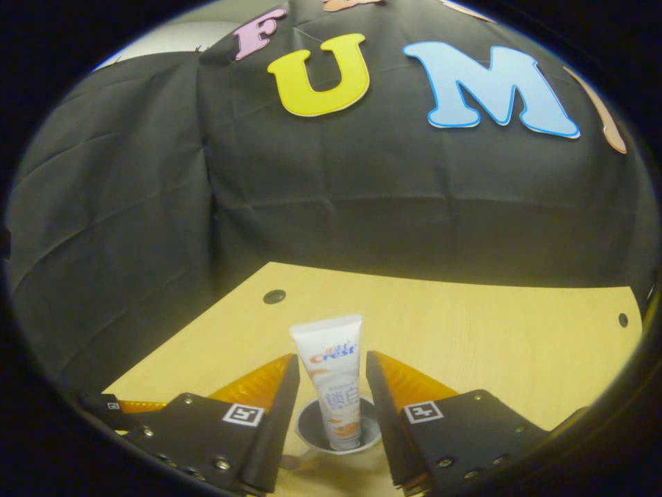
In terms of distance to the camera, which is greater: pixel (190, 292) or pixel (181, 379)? Pixel (190, 292).
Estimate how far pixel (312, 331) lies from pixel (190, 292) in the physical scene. Roughly 841 millimeters.
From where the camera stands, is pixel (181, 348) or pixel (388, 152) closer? Pixel (181, 348).
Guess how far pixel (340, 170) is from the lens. Roughly 529 millimeters.
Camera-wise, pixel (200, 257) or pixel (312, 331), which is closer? Pixel (312, 331).
